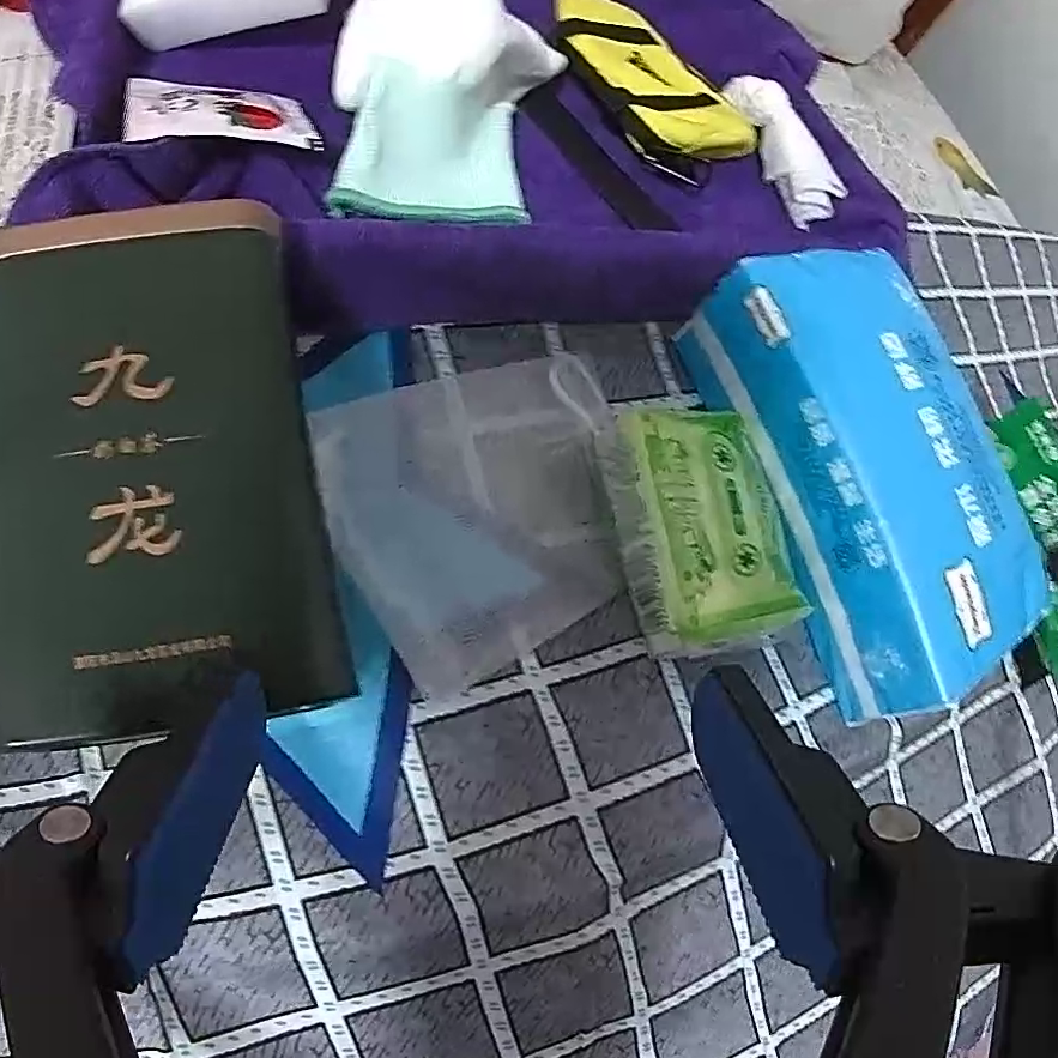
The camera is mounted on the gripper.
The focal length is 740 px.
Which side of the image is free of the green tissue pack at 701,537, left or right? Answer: Left.
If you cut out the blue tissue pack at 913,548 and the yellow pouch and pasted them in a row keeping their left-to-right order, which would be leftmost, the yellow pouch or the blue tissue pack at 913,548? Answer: The yellow pouch.
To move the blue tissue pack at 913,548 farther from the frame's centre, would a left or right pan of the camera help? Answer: Left.
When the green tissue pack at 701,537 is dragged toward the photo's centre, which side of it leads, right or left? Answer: Left.
